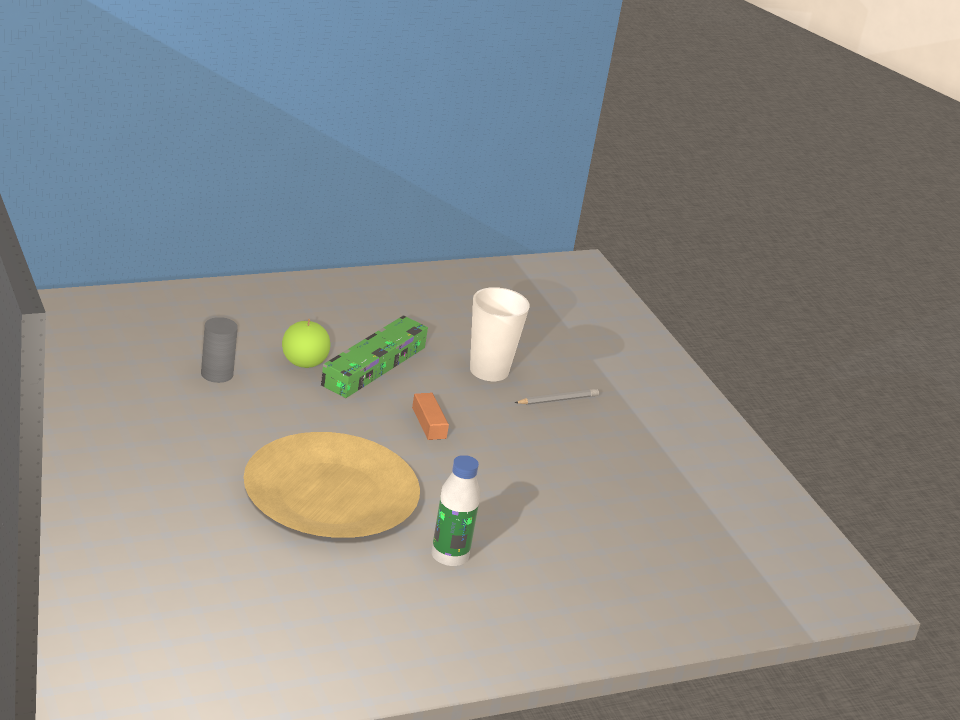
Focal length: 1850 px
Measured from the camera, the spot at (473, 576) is 7.3 ft away.
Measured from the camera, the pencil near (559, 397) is 8.5 ft away.
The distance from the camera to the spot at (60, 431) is 7.7 ft.
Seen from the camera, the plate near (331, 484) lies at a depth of 7.7 ft.
